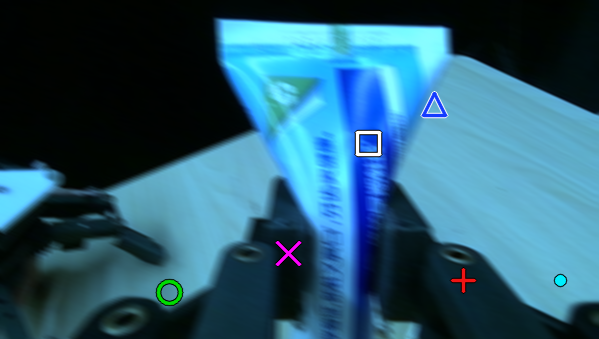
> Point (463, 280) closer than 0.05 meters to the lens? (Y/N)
N
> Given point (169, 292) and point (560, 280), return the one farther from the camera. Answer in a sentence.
Point (169, 292) lies farther out.
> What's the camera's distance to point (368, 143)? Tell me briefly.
0.079 meters, roughly.
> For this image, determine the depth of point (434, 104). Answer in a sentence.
It's about 0.386 meters away.
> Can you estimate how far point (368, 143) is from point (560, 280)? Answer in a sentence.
I'd say 0.227 meters.
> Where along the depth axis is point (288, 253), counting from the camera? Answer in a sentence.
Its depth is about 0.075 meters.
